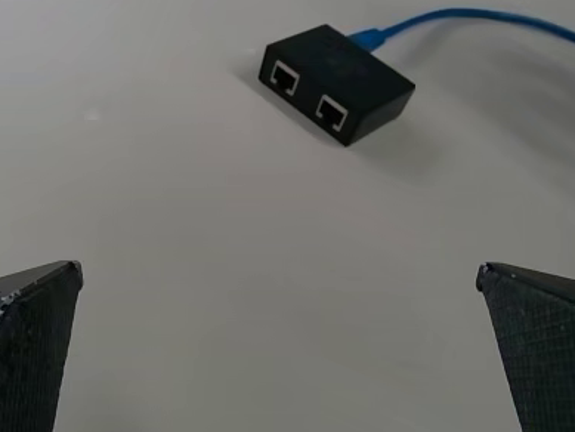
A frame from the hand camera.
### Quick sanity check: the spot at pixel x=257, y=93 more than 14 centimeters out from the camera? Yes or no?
Yes

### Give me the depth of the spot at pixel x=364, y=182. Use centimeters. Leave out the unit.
24.1

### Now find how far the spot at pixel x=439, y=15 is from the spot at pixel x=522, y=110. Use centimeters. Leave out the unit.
8.3

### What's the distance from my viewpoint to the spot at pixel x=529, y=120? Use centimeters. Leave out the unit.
31.2

